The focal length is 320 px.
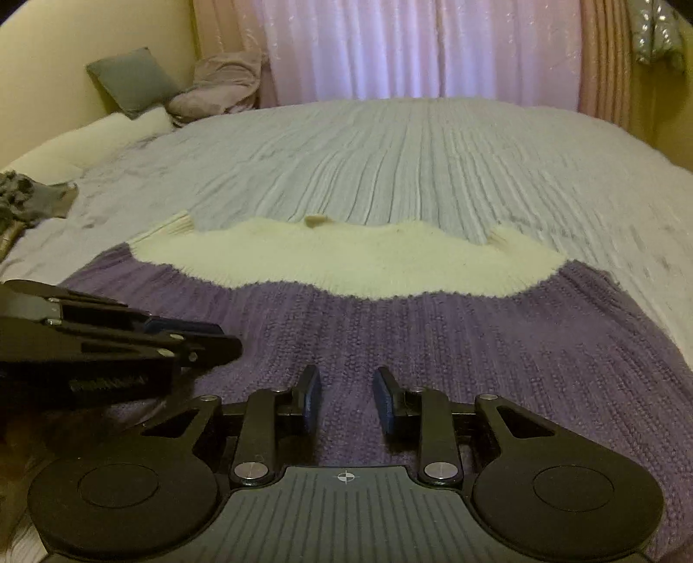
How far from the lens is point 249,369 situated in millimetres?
125

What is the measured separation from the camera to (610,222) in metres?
0.23

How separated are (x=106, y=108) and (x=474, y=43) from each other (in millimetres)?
1719

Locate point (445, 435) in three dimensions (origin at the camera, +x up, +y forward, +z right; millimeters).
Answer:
(-34, 69, 24)

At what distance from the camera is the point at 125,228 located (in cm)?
34.1

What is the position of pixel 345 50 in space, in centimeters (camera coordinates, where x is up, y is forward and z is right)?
(124.7, 129.2, -0.9)

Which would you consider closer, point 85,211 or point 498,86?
point 85,211

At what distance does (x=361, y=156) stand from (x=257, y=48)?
5.314 feet

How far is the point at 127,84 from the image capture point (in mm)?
923

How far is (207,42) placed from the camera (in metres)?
1.33

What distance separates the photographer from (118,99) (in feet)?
3.02

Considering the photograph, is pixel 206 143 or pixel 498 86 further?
pixel 498 86

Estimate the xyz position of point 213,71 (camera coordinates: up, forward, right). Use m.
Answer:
(1.244, 1.347, -0.749)

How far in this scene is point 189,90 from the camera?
122.1 centimetres

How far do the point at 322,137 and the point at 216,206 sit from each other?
0.876 ft

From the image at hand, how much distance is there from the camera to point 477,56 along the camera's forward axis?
1117mm

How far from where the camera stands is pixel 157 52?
3.351 ft

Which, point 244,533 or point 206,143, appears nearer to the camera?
point 244,533

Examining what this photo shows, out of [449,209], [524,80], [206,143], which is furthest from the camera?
[524,80]

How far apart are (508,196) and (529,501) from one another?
0.981 feet

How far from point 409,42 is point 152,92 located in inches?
49.46

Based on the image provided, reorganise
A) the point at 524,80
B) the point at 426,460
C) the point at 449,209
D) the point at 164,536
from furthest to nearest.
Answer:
the point at 524,80 → the point at 449,209 → the point at 426,460 → the point at 164,536

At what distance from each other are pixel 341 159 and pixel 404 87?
52.09 inches
